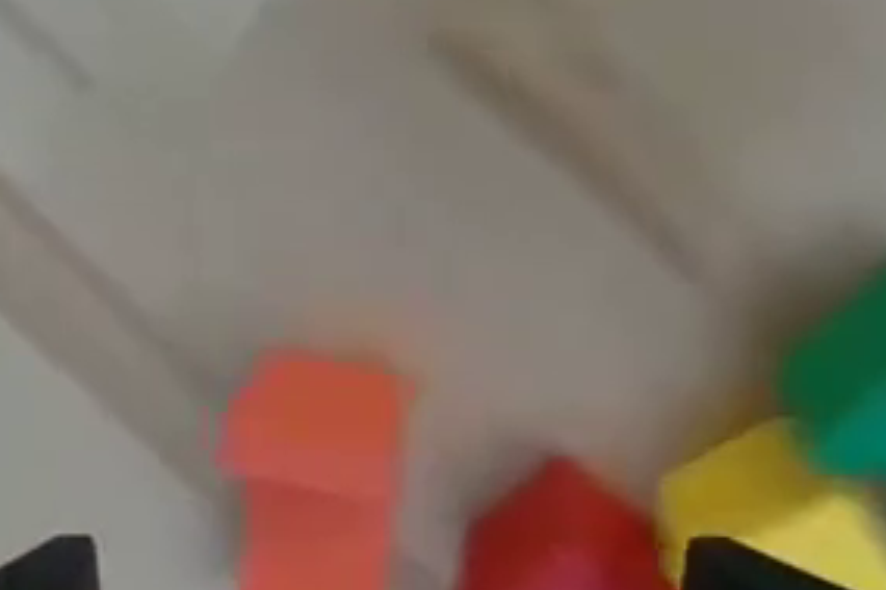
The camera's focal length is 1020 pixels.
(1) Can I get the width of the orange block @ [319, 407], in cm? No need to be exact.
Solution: 3 centimetres.
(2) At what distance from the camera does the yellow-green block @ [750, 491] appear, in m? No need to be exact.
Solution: 0.17 metres.
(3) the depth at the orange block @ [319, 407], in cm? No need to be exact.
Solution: 18 centimetres.
